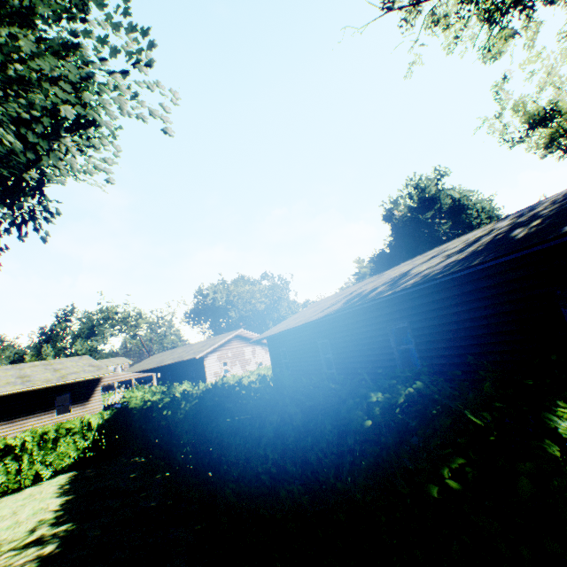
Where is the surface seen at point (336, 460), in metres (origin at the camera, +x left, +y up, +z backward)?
(-0.48, -1.61, -2.59)

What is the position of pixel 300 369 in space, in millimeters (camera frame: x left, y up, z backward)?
(-1017, -5084, -16688)

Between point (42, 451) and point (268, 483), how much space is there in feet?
48.9

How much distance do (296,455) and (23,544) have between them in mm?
9514

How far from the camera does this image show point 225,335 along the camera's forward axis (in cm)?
3325

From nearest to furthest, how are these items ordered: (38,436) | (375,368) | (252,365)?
(375,368), (38,436), (252,365)

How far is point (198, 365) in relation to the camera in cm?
2955

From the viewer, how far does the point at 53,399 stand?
843 inches

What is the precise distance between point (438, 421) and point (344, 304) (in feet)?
32.8

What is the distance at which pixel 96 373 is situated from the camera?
2314cm

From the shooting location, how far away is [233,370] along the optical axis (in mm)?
31234

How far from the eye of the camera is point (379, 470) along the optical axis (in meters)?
2.34

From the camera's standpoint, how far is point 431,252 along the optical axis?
42.9 ft

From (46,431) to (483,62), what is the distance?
31.1 m

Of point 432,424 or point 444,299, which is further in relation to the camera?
point 444,299

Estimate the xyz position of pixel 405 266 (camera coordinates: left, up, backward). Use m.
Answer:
(-5.80, 0.82, -13.50)

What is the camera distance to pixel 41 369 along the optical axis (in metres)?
23.2

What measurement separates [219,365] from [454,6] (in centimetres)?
3136

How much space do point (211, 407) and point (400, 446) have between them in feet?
13.6

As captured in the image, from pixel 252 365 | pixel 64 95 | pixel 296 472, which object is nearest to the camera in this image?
pixel 296 472

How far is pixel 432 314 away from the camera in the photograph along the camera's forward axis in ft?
28.5

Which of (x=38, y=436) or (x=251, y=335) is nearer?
(x=38, y=436)
